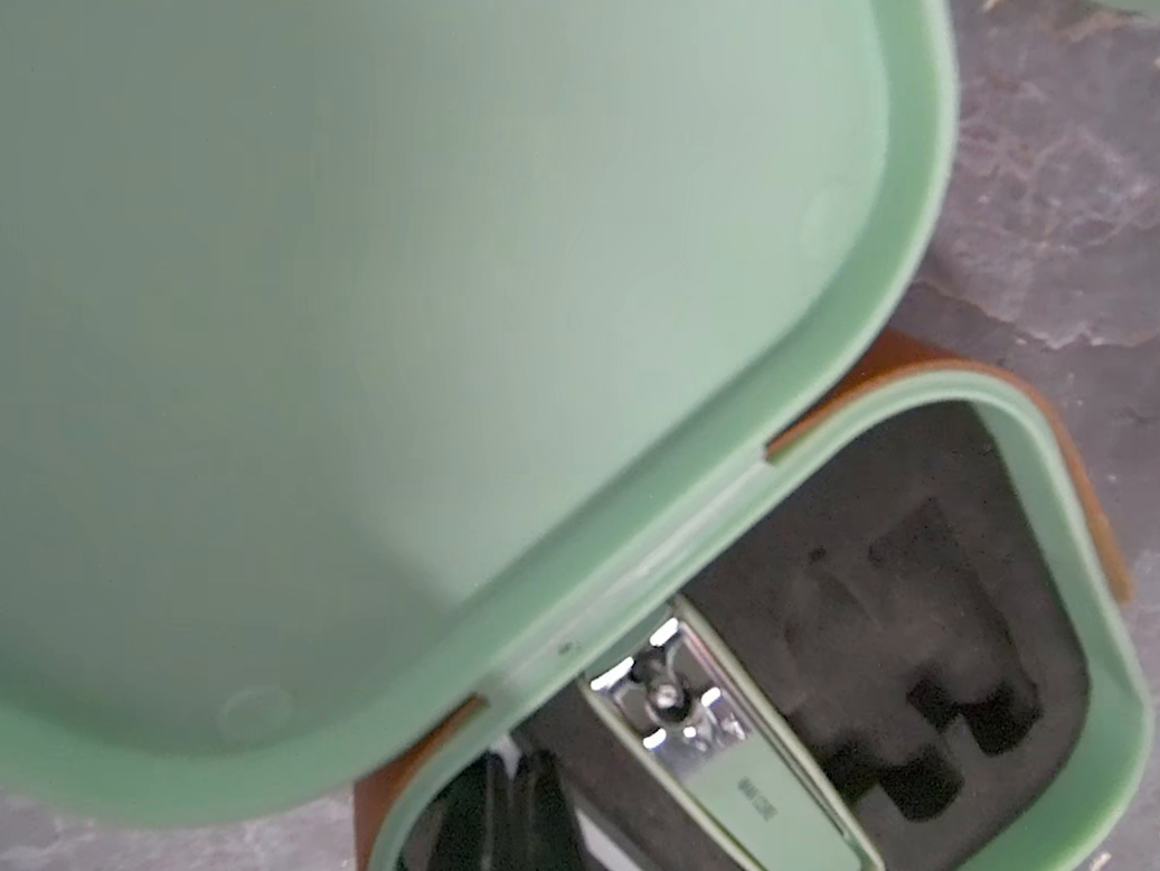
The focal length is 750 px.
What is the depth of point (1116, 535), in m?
0.135
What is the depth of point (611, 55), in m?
0.067
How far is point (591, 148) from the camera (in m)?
0.070
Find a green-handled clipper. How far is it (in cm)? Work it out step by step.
Position in the image: (677, 699)
Edge pixels: (694, 817), (789, 730)
Span in pixels = √((789 − 694)² + (817 − 730)²) = 129 px
Physical span ≈ 1.9 cm
Distance = focal length × physical span ÷ span in pixels = 750 × 1.9 ÷ 129 = 11.0 cm
